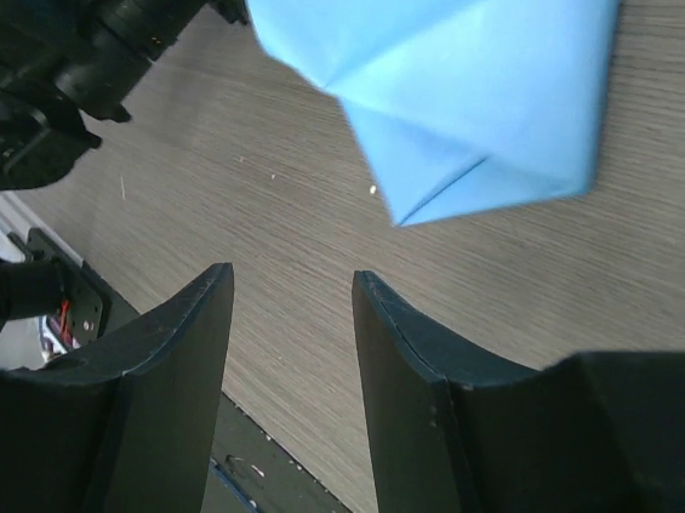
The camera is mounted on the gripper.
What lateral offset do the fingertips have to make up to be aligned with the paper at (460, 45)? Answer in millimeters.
About 75 mm right, I think.

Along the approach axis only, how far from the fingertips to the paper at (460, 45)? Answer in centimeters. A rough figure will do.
12 cm along the approach axis.

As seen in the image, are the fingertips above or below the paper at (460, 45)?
In the image, the fingertips are below the paper at (460, 45).

